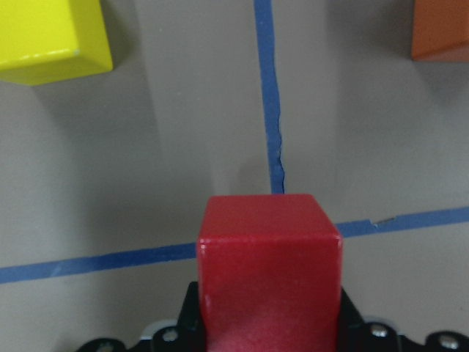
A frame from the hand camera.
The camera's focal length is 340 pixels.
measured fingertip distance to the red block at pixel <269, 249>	5.3 centimeters
